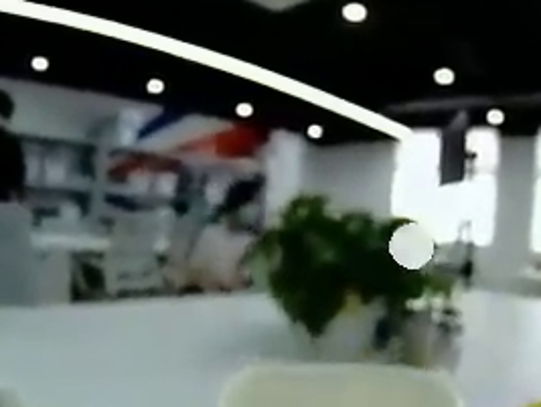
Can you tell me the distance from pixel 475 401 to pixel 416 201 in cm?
577.3

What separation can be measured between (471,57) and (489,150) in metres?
1.880

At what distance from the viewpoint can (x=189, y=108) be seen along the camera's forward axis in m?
6.049

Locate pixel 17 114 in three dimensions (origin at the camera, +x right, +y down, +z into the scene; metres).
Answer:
(-3.030, -1.109, 4.437)

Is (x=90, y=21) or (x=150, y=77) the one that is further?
(x=150, y=77)

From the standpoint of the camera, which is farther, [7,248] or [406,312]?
[7,248]

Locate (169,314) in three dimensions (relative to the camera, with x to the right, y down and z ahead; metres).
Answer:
(-0.258, 0.272, 1.037)

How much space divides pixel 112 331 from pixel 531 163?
5566 mm

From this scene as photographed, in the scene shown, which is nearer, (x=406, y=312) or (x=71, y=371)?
(x=71, y=371)

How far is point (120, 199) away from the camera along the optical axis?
17.452 feet

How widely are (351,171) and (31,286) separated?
20.087ft

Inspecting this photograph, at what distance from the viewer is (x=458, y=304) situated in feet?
4.680

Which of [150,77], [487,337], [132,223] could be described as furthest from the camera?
[150,77]

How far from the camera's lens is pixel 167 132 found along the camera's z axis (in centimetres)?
580.8

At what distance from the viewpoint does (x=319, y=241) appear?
2.335 feet

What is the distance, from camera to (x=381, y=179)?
6375mm

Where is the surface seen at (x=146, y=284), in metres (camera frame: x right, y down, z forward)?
(-0.880, 0.553, 2.931)

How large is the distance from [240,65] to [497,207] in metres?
3.732

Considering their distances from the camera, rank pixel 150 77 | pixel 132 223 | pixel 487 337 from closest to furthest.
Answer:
1. pixel 487 337
2. pixel 132 223
3. pixel 150 77

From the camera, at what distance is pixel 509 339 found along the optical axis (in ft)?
3.051

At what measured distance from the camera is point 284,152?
7.125m

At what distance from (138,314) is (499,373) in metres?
0.829

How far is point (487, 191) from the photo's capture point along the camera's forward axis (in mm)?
5311
